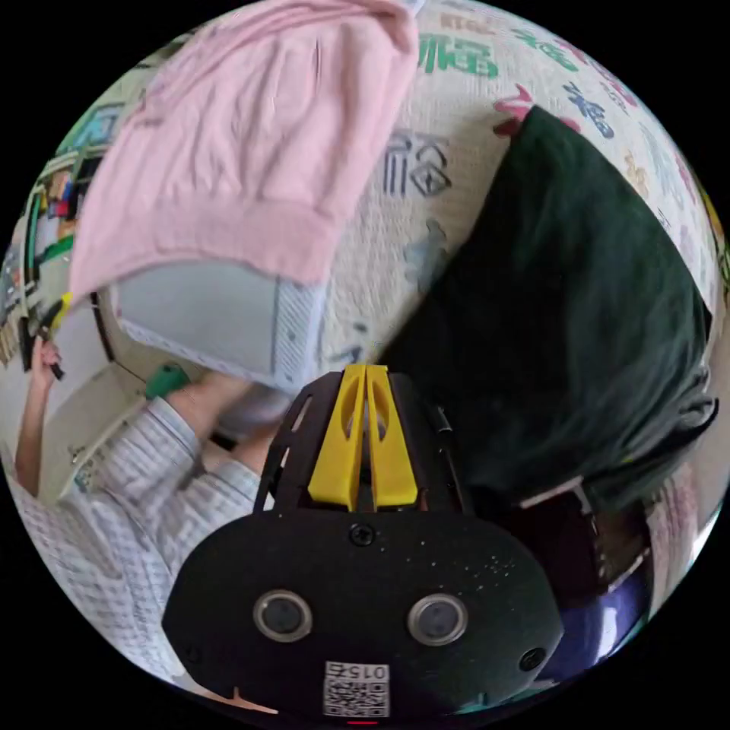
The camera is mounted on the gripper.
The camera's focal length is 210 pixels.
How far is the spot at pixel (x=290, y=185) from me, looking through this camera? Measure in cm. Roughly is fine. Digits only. 15
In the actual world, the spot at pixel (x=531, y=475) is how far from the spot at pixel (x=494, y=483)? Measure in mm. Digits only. 49
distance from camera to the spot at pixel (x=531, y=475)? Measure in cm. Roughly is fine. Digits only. 19
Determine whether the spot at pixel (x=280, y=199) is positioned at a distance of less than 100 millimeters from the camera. No.
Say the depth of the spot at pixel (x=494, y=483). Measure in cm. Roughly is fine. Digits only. 22
